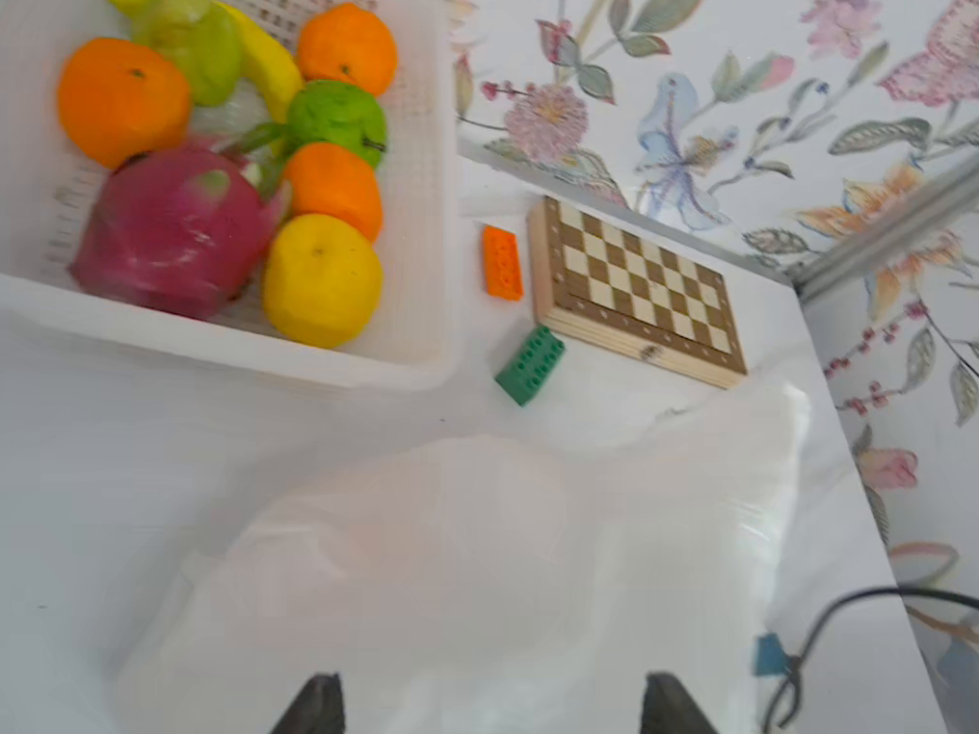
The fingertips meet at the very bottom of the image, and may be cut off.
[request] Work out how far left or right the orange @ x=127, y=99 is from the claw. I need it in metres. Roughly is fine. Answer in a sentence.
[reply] The lateral offset of the orange @ x=127, y=99 from the gripper fingertips is 0.22 metres to the left.
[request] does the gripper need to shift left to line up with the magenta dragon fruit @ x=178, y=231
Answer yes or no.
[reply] Yes.
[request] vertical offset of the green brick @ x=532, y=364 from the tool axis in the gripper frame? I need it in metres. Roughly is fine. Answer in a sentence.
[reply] For the arm to point straight at the green brick @ x=532, y=364, its up/down shift in the tool frame is 0.16 metres down.
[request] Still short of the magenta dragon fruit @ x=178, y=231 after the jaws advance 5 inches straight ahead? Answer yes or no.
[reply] Yes.
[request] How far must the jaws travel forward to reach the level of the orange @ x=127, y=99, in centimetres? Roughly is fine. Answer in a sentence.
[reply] Only counting the approach direction, the orange @ x=127, y=99 is forward of the fingertip plane by 35 centimetres.
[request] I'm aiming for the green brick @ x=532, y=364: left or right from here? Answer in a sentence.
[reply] The lateral correction needed for the green brick @ x=532, y=364 is to the right.
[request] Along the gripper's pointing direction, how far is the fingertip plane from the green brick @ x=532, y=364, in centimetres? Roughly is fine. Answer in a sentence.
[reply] Depth-wise, along the approach, the green brick @ x=532, y=364 lies in front of the fingers by 40 centimetres.
